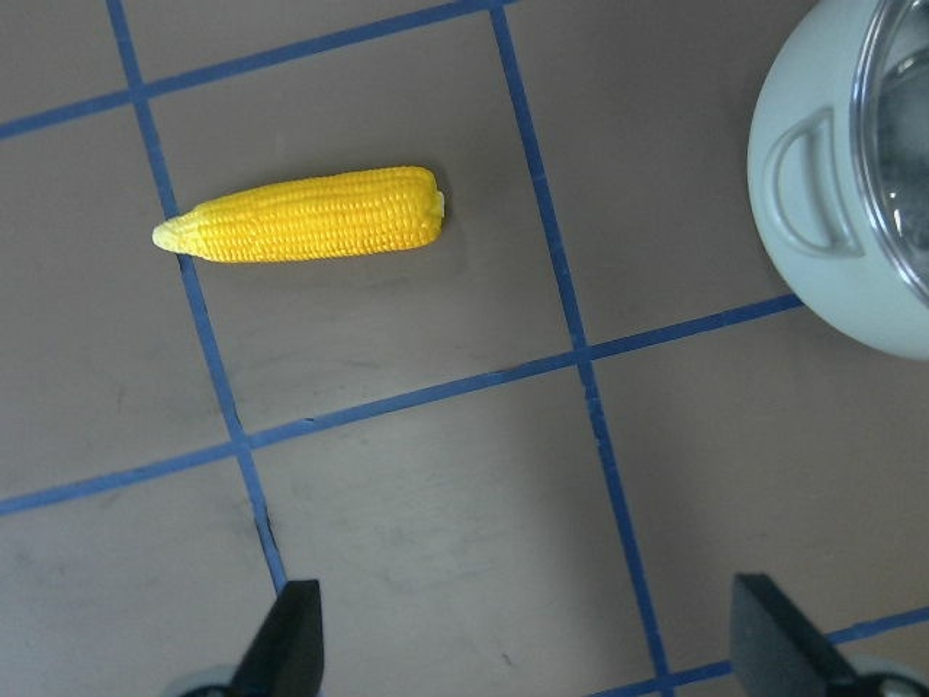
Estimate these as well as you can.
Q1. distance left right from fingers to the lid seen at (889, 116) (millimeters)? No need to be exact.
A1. 239 right

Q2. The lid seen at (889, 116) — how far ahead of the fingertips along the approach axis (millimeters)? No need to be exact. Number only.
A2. 258

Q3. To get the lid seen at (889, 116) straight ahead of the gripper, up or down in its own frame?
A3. up

